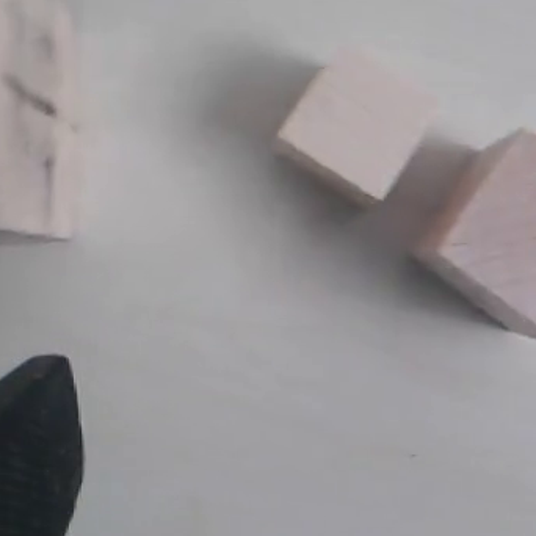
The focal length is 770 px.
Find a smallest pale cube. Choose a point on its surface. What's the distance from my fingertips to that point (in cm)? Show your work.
Where the fingertips would meet: pixel (332, 405), depth ≈ 12.0 cm
Smallest pale cube: pixel (358, 124), depth ≈ 25.1 cm
Ahead = object depth - fingertip depth = 25.1 - 12.0 = 13.1 cm
Right of the fingertips ≈ 1.0 cm
Down from the fingertips ≈ -5.5 cm
Total distance = √(ahead² + right² + down²) = √(13.1² + 1.0² + (-5.5)²) = 14.2 cm
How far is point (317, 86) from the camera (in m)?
0.253
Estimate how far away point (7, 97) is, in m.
0.207
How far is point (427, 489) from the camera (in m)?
0.277
